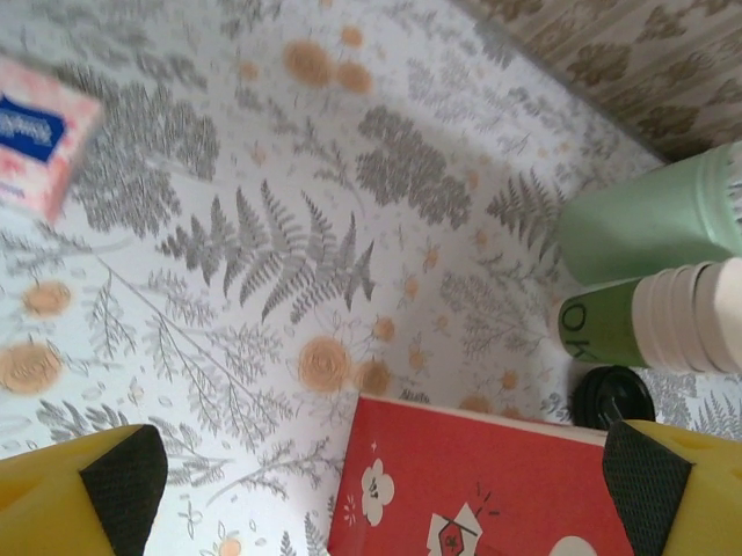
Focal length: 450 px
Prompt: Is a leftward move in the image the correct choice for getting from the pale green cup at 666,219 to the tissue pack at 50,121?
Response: Yes.

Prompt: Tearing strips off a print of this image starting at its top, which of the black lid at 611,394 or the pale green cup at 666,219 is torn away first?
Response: The pale green cup.

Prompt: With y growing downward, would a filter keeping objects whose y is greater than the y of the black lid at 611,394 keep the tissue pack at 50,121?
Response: No.

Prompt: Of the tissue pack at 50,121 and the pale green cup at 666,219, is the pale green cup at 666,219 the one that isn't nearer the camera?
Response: Yes.

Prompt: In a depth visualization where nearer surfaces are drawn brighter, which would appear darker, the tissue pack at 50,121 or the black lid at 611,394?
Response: The black lid.

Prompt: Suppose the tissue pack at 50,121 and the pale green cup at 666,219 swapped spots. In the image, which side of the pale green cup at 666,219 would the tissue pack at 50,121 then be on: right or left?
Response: Right.

